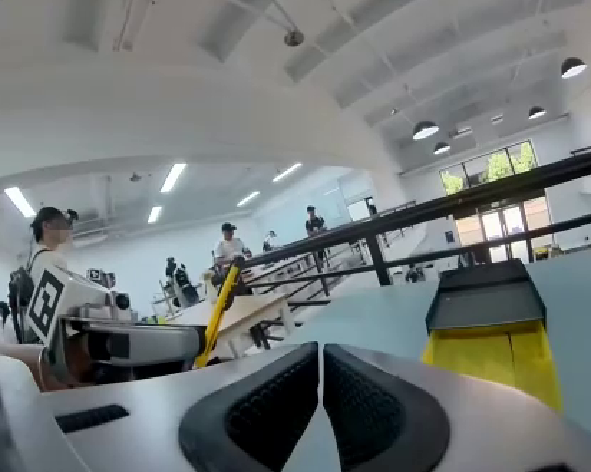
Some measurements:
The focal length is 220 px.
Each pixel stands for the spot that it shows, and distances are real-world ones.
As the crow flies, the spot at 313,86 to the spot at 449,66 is 273 centimeters.
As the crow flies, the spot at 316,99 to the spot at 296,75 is 69 centimeters.
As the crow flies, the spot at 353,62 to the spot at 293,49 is 109 centimeters.
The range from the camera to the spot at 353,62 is 300 centimeters.
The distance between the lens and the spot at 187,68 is 229 centimeters.
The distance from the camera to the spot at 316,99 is 365 centimeters.
